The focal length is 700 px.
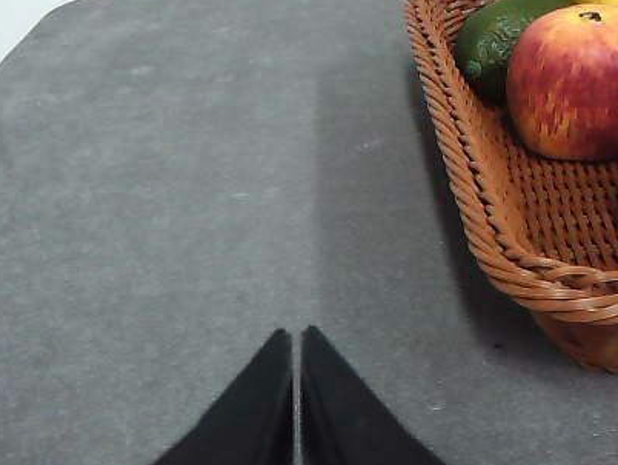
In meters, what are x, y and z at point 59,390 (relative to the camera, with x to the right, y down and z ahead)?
(-0.098, 0.062, 0.280)

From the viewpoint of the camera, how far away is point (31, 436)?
26.4 centimetres

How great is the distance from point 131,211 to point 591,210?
0.229 metres

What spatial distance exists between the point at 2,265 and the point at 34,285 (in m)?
0.029

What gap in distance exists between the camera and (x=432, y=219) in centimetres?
33.8

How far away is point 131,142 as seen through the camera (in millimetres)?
438

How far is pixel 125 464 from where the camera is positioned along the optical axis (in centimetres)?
25.0

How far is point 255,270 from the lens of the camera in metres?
0.323

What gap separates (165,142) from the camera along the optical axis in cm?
43.3

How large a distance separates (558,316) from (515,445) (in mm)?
54

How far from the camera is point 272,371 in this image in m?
0.106

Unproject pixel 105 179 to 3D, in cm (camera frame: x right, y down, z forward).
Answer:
(-11.9, -3.1, 40.4)

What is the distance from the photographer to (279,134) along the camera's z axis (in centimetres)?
42.2

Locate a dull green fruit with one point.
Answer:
(505, 34)

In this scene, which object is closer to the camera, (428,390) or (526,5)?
(428,390)

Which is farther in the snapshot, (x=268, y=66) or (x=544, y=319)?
(x=268, y=66)

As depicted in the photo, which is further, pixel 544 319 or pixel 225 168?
pixel 225 168

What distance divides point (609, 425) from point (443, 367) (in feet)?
0.190

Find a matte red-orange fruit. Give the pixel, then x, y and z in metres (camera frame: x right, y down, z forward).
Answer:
(586,80), at (0.122, -0.067, 0.305)
